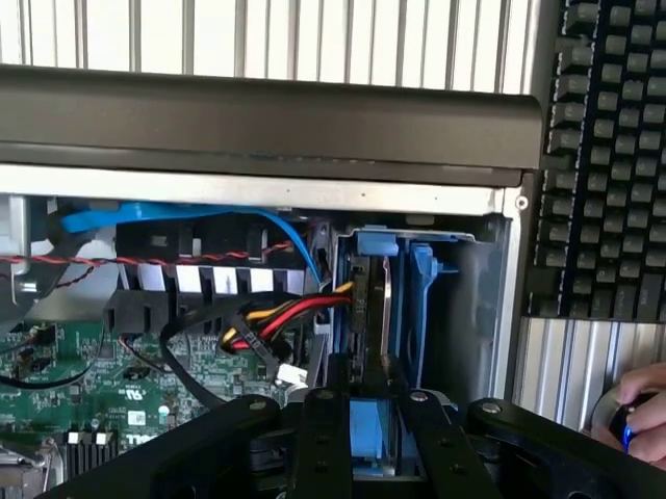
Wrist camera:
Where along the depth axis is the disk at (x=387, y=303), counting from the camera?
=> Around 7.2 inches.
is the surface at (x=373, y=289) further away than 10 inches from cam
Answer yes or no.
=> No.
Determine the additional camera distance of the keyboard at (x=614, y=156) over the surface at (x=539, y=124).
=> Around 5.6 inches.
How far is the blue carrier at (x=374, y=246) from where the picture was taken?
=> Around 6.6 inches.
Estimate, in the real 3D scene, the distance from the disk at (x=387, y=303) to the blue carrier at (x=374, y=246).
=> Around 1.2 inches.
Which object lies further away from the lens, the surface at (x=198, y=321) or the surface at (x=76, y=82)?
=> The surface at (x=198, y=321).
